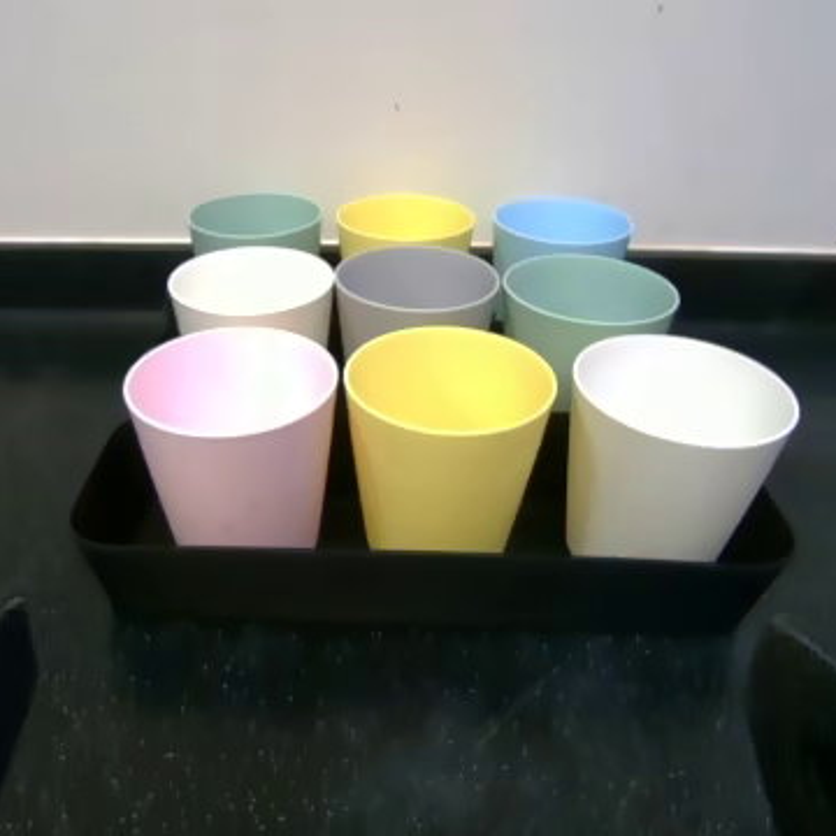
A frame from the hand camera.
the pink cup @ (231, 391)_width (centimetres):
6.7
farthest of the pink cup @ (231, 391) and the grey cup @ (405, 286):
grey cup
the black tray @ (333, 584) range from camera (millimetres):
278
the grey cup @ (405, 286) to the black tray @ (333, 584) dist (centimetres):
18.6
